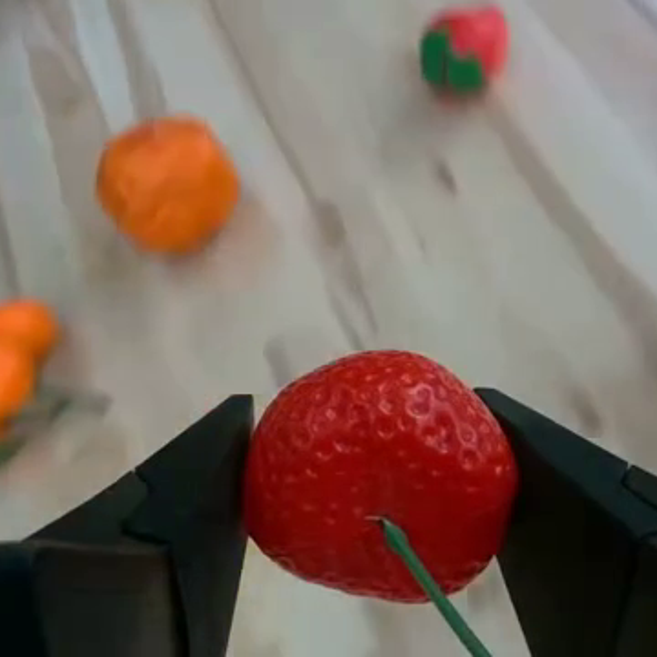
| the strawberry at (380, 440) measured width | 1.5 inches. |
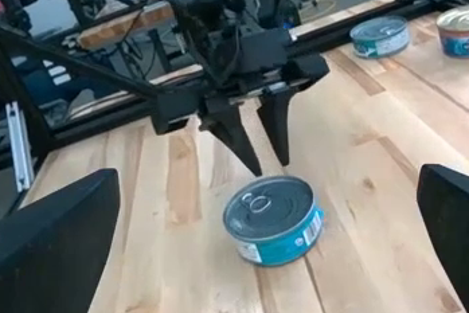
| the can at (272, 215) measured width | 3.0 inches. |
